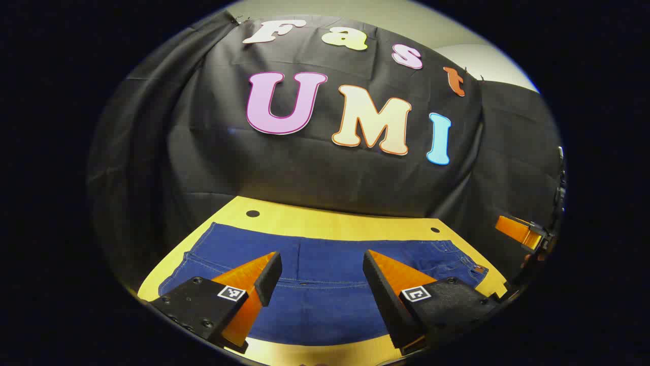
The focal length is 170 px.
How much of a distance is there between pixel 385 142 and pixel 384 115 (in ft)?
0.353

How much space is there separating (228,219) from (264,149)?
11.86 inches

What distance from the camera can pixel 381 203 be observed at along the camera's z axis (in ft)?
2.034

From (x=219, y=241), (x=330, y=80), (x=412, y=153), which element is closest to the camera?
(x=219, y=241)

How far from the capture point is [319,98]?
1.501 ft

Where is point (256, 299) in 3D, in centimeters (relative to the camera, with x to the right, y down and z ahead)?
(-4.0, 7.4, 6.6)

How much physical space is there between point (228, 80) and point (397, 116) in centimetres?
64.6

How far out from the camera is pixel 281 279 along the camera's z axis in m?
0.281

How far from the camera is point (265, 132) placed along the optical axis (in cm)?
49.4

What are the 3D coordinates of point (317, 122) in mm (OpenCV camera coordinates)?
(-25, -235, 487)

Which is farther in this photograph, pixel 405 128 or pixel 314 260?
pixel 405 128

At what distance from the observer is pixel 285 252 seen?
0.367 meters

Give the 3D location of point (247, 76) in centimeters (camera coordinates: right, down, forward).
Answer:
(-27.9, -44.7, 40.4)

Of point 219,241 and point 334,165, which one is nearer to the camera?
point 219,241

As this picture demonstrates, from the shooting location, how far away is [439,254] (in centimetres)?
40.4

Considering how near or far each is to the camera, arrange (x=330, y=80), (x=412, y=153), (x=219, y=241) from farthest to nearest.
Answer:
1. (x=412, y=153)
2. (x=330, y=80)
3. (x=219, y=241)

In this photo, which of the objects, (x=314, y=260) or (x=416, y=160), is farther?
(x=416, y=160)

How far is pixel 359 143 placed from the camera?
520 millimetres

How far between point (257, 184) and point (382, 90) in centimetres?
60.2

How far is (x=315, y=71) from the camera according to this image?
0.417 m

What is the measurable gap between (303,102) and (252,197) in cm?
44.2

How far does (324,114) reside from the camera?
478 millimetres

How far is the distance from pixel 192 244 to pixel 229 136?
42.5 centimetres
